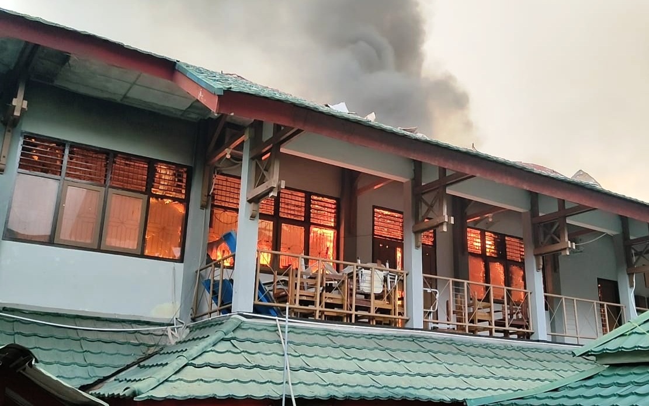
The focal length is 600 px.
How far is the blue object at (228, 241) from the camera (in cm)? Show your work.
Opposite edges: (223, 233), (235, 253)
Physical span ≈ 36.5 cm
Span in pixels = sqrt((235 - 223)^2 + (253 - 233)^2) = 23 px
Depth = focal length * physical span / span in pixels = 600 * 36.5 / 23 = 952.2 cm
